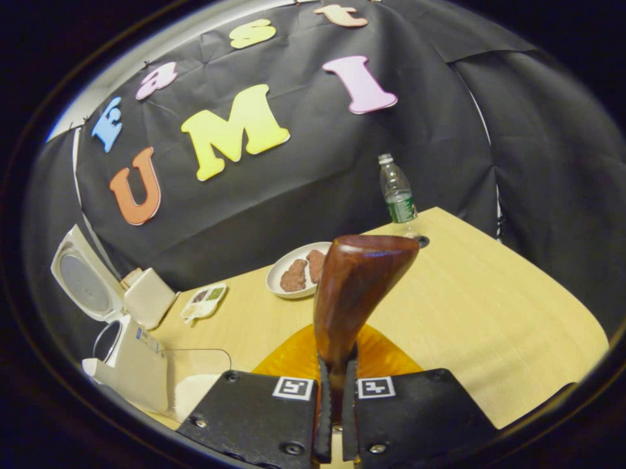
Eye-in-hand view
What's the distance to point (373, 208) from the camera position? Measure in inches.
Looks like 26.7 in.
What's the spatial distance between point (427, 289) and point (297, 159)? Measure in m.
Around 0.553 m.
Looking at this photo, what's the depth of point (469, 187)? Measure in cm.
Depth: 63.4 cm.
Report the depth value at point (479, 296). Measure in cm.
22.5 cm from the camera.
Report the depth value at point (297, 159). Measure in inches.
I'd say 24.7 in.
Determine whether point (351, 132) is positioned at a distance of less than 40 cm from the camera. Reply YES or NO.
NO.
